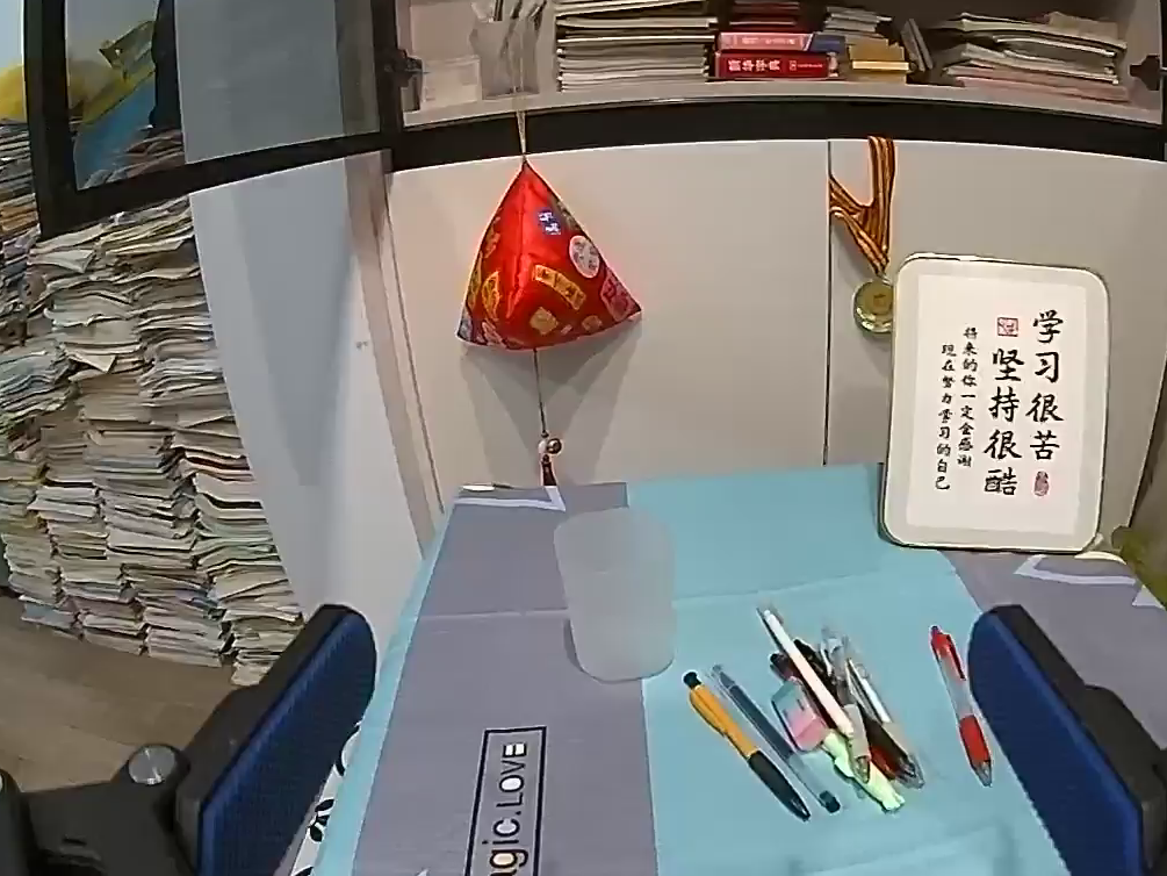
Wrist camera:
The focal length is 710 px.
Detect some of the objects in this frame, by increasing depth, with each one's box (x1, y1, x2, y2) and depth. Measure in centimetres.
1. red pen: [930, 626, 993, 785]; 37.5 cm
2. pink eraser: [771, 682, 830, 751]; 38.9 cm
3. white framed sign: [881, 254, 1109, 552]; 54.7 cm
4. red hanging ornament: [459, 161, 640, 351]; 67.7 cm
5. book: [714, 51, 834, 79]; 74.8 cm
6. gold medal: [852, 278, 893, 336]; 83.1 cm

